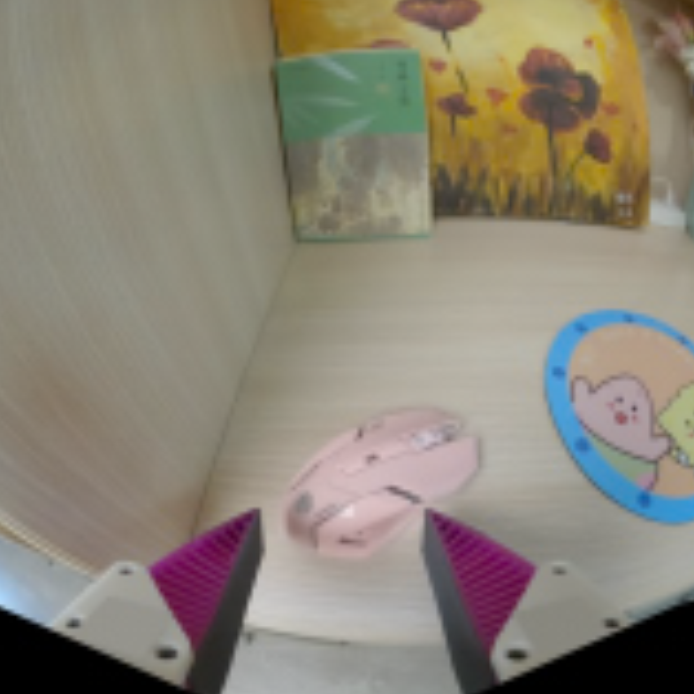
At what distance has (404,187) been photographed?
1.375 feet

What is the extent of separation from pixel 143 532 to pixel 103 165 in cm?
19.5

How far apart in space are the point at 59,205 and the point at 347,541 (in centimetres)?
21.7

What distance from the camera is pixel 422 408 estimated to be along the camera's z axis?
0.261 m

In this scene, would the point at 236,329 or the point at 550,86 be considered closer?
the point at 236,329

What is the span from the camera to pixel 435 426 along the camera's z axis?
0.225m

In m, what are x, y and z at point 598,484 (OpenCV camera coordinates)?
(0.165, 0.086, 0.199)

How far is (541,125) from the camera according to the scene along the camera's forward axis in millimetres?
380

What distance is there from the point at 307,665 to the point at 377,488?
2.571ft

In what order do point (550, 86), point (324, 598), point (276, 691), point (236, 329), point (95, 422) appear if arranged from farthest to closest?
point (276, 691) > point (550, 86) > point (236, 329) > point (324, 598) > point (95, 422)

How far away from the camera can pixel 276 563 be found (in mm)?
199

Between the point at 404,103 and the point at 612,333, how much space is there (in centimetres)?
32.1

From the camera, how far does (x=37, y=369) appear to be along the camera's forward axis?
0.117 metres

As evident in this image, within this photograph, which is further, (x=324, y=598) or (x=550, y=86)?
(x=550, y=86)

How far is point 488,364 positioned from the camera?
0.950ft

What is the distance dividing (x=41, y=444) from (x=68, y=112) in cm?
14.9

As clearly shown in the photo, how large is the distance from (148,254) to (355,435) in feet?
0.524

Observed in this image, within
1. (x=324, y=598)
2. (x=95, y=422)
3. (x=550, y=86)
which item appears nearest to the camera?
(x=95, y=422)

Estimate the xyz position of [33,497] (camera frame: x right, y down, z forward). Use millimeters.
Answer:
(-123, 57, 104)

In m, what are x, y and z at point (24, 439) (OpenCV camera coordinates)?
(-0.124, 0.034, 0.105)

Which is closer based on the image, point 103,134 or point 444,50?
point 103,134

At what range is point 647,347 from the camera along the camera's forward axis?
0.273m

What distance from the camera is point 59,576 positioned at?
0.820 meters
